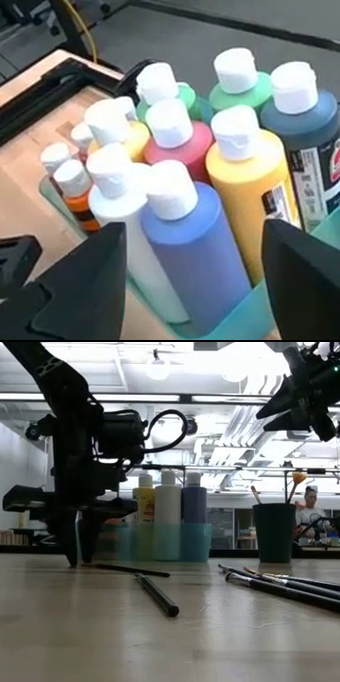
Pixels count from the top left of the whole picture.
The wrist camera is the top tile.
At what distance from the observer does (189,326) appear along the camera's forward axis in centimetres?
35.6

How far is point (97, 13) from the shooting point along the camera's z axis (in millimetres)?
3194

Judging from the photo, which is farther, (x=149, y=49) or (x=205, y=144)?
(x=149, y=49)

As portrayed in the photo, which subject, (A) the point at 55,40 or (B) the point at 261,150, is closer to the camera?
(B) the point at 261,150

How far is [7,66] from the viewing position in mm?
3079

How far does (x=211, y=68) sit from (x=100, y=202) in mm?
2054

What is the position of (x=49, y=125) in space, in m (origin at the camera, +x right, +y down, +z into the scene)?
(-0.175, -0.064, 0.676)

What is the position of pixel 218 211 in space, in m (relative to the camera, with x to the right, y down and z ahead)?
(0.027, 0.023, 0.269)

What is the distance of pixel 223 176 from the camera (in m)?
0.286

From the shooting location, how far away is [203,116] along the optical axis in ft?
1.177

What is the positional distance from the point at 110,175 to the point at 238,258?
0.319ft

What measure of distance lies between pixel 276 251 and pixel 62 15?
2623mm

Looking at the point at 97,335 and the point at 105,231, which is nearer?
the point at 97,335

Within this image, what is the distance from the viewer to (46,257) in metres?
0.485

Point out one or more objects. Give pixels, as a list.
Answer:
- green tray [321,237]

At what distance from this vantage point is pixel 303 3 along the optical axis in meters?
2.439

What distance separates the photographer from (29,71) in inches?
32.77

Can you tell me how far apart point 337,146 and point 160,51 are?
2.348 m
